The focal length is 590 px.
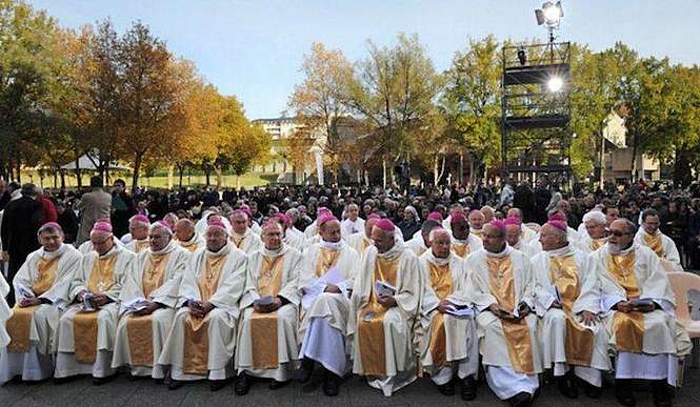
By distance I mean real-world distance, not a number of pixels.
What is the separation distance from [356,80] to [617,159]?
34.1m

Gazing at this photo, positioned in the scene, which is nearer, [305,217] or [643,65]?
[305,217]

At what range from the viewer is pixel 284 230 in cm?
841

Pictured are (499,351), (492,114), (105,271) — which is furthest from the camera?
(492,114)

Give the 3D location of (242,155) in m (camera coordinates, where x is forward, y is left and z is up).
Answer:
(52.19, 9.49, 4.28)

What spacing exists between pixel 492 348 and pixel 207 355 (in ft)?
8.41

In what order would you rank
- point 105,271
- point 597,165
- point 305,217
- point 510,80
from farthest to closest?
point 597,165 > point 510,80 > point 305,217 > point 105,271

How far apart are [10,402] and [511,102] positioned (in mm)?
31934

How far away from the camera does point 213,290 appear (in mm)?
5828

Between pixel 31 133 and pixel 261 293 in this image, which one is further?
pixel 31 133

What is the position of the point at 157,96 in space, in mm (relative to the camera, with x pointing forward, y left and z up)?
(24094, 7858, 4380)

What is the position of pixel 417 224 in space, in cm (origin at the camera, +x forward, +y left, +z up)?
(1047, -119, -37)

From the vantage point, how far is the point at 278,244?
6105 millimetres

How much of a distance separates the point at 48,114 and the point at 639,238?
2590cm

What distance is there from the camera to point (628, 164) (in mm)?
55531

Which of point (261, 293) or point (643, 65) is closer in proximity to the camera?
point (261, 293)

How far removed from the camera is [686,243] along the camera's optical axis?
11.3 metres

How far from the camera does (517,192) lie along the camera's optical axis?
12195 millimetres

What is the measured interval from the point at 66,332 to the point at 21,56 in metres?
24.7

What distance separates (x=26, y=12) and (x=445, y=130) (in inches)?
904

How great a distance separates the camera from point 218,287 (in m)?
5.79

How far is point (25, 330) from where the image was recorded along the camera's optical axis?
18.3 feet

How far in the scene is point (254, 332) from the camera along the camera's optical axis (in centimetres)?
541
